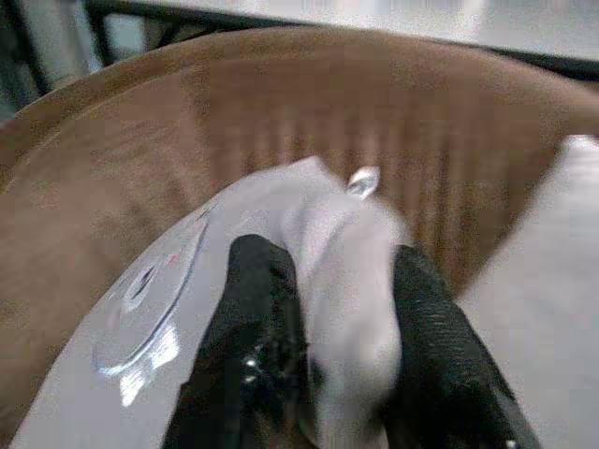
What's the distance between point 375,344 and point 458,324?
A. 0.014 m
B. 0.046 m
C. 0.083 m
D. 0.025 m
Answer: A. 0.014 m
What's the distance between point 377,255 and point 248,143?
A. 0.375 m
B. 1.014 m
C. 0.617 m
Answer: A. 0.375 m
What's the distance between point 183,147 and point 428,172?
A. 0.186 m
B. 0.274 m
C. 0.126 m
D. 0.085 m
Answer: B. 0.274 m
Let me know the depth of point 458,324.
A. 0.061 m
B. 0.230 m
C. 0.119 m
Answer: A. 0.061 m
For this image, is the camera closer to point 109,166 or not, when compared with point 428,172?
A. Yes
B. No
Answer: A. Yes
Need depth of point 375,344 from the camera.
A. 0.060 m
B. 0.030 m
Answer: A. 0.060 m
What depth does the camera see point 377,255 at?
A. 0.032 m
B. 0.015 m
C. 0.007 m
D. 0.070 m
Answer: D. 0.070 m
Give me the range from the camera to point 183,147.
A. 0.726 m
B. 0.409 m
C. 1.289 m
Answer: B. 0.409 m
